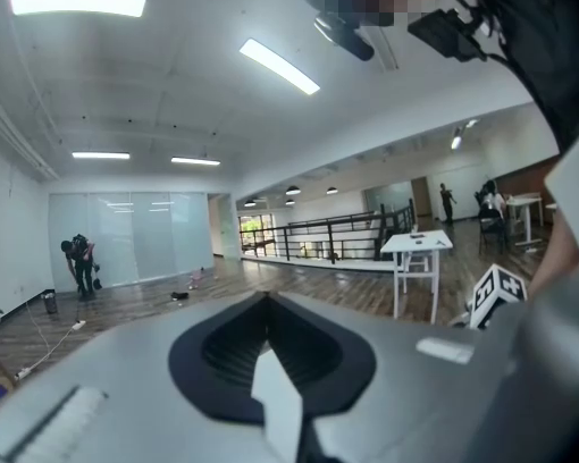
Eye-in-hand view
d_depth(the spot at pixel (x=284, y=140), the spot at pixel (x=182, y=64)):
216 centimetres
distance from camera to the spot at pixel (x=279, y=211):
555 centimetres
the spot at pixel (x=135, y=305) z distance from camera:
194 centimetres
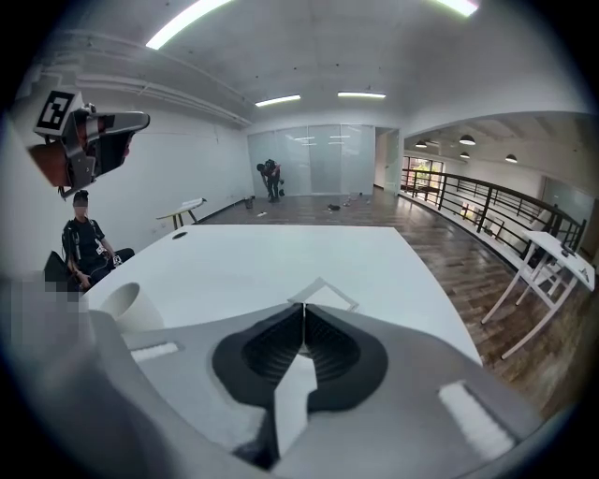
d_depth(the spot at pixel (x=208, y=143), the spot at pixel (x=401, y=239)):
237 centimetres
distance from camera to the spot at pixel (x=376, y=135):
407 centimetres
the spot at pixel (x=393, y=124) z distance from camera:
315 centimetres
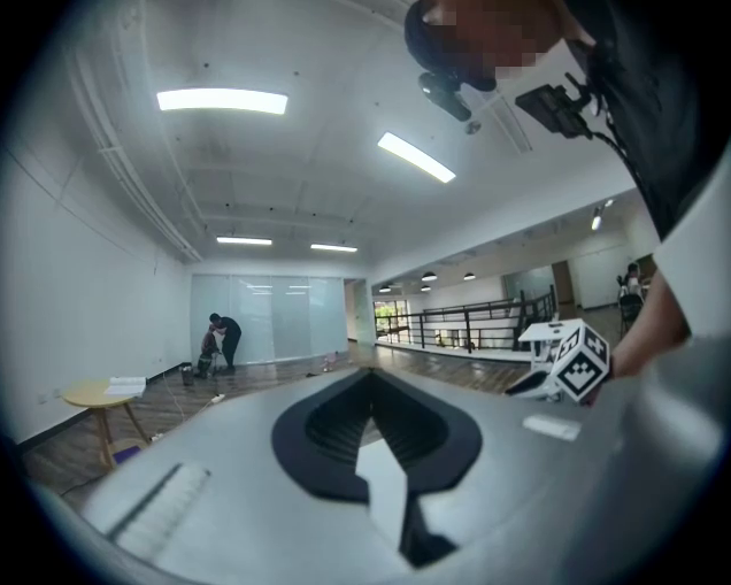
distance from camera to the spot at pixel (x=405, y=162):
252 centimetres
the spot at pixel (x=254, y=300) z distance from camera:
388 centimetres
